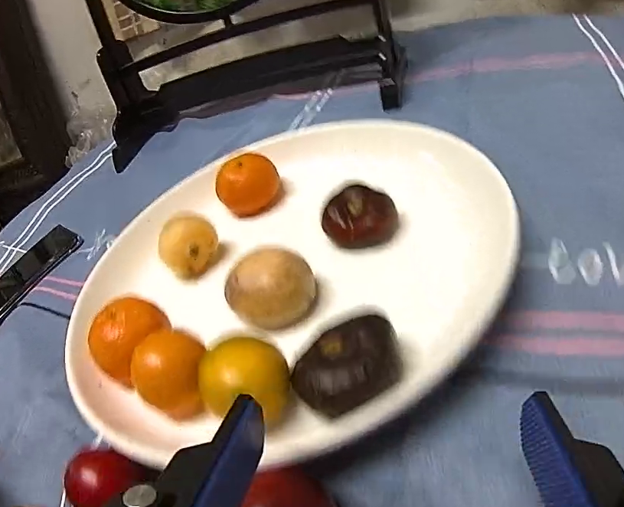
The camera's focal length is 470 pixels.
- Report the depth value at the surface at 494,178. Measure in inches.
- Estimated at 8.8 inches.
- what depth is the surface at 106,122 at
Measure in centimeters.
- 145.3 centimeters from the camera.
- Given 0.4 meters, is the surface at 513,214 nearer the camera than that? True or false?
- True.
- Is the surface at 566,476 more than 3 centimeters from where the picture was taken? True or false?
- True.
